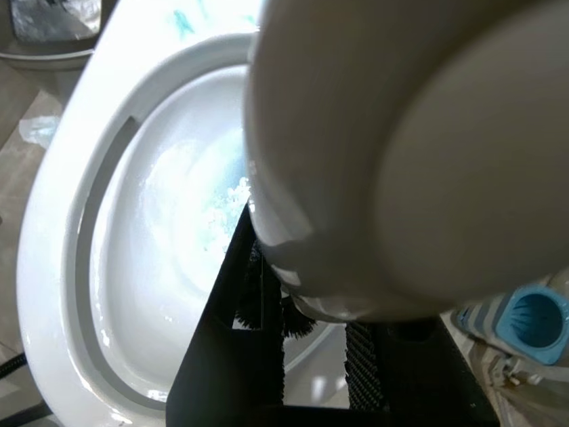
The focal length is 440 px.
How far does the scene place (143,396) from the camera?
1.361 ft

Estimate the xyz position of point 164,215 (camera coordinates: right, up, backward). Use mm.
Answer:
(-145, -2, -526)

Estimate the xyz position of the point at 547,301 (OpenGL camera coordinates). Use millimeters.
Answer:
(384, -128, -646)

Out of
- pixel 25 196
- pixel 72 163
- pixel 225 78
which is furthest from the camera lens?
pixel 25 196

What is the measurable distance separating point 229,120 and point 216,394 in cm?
48.9

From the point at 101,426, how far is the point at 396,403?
0.38m

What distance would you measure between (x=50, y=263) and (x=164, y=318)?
0.15 m

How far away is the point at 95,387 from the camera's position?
37.8cm

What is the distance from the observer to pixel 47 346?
14.79 inches

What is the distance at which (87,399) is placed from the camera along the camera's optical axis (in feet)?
1.23

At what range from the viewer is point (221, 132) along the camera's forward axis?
0.54 metres

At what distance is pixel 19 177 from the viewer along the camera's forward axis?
813 millimetres

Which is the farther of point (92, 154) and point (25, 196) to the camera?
point (25, 196)

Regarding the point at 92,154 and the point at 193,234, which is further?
the point at 193,234

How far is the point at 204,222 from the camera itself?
1.804 ft

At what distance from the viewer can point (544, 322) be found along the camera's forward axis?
0.65 m

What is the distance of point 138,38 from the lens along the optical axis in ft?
1.34

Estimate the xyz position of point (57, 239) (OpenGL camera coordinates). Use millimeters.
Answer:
(-207, -23, -387)

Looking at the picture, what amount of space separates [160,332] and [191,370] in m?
0.43

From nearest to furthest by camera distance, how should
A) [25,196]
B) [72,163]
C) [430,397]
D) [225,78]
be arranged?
[430,397], [72,163], [225,78], [25,196]

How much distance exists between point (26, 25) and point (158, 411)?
505 mm

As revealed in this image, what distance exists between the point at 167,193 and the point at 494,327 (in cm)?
50.4

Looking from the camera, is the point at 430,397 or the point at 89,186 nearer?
the point at 430,397
